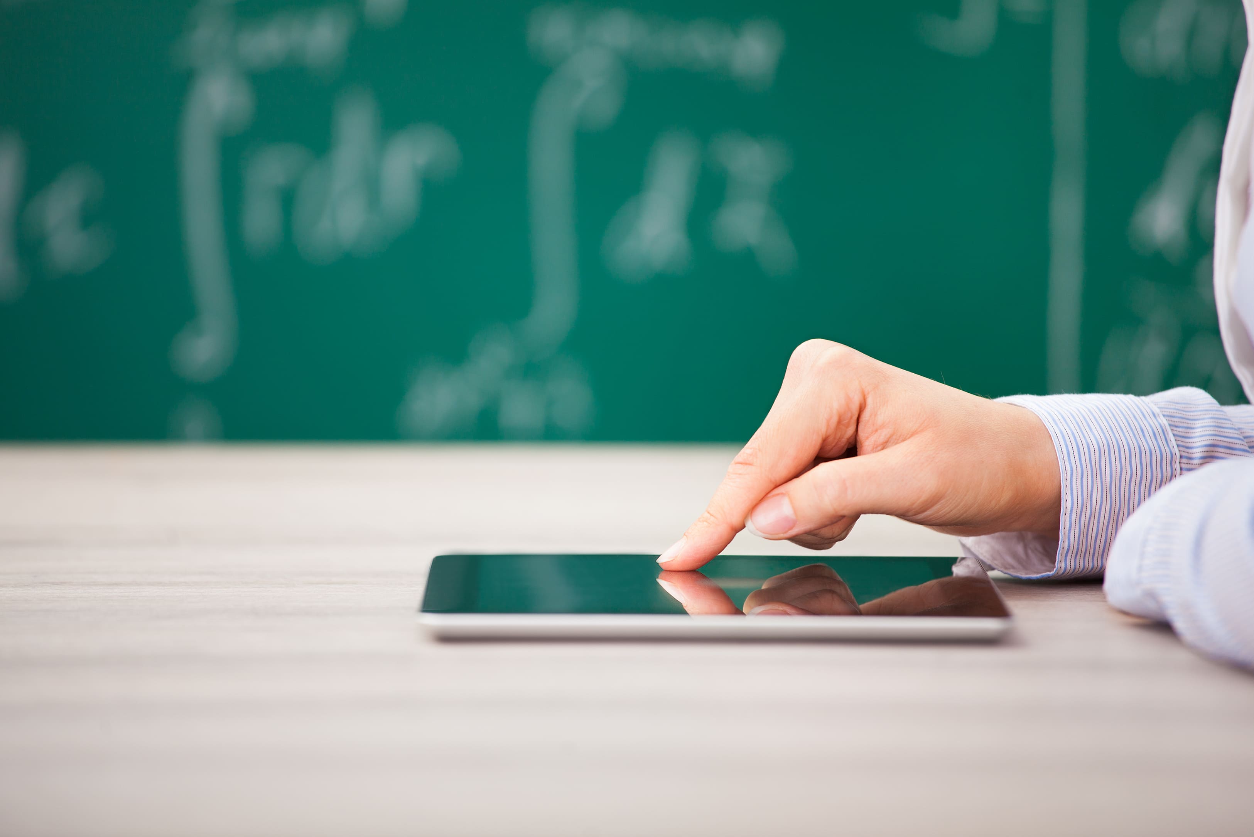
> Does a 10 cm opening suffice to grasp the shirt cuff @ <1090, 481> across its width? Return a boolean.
True
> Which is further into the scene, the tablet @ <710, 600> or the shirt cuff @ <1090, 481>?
The shirt cuff
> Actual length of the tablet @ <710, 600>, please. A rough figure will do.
Approximately 20 cm
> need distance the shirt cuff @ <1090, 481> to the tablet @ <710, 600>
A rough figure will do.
Approximately 17 cm
